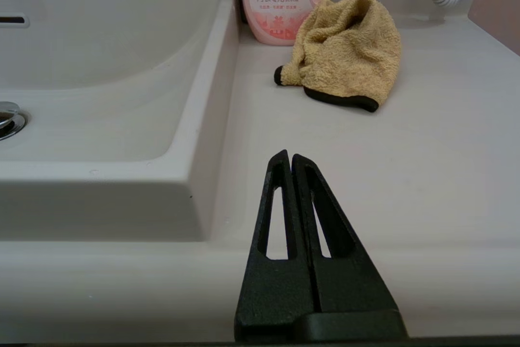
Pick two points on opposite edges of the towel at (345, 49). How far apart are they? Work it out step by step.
Physical size: about 12.3 cm
Edges: (298, 30), (398, 70)
Size in pixels = sqrt((398 - 298)^2 + (70 - 30)^2) = 108 px
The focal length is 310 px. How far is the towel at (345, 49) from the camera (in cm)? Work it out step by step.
Depth = focal length * physical size / size in pixels = 310 * 12.3 / 108 = 35.3 cm
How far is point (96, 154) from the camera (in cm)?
32.9
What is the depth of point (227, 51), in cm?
32.8
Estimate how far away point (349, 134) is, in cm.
28.6
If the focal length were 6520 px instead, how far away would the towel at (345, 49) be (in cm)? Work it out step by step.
Depth = focal length * physical size / size in pixels = 6520 * 12.3 / 108 = 742.6 cm
